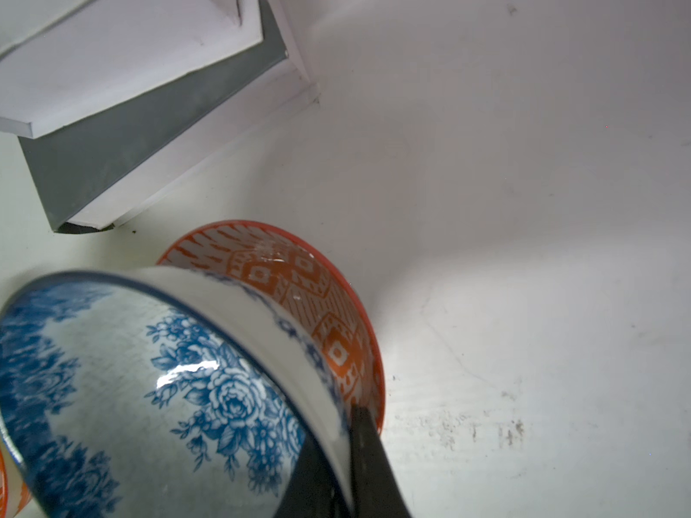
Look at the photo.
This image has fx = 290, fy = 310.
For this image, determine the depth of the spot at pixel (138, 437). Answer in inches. approx. 4.4 in
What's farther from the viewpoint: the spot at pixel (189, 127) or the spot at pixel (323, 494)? the spot at pixel (189, 127)
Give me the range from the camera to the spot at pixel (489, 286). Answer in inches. approx. 5.5 in
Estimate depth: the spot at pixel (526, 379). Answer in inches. approx. 5.6 in
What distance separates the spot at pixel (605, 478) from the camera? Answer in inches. approx. 5.4 in
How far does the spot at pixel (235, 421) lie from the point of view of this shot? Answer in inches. approx. 4.7 in
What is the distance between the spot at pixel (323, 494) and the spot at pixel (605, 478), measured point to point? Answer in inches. approx. 6.0 in
